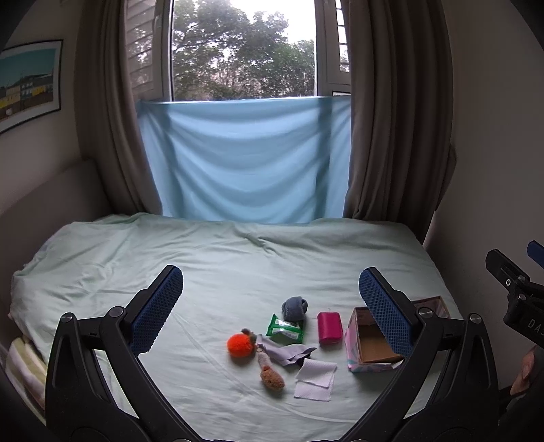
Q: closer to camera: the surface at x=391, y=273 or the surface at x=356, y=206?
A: surface at x=391, y=273
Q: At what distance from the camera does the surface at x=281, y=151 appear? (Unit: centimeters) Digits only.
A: 106.5
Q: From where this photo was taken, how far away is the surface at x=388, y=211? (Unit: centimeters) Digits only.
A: 101.5
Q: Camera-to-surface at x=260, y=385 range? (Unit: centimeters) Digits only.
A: 44.1
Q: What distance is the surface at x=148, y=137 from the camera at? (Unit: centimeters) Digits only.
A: 104.4
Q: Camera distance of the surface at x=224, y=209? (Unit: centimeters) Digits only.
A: 123.8
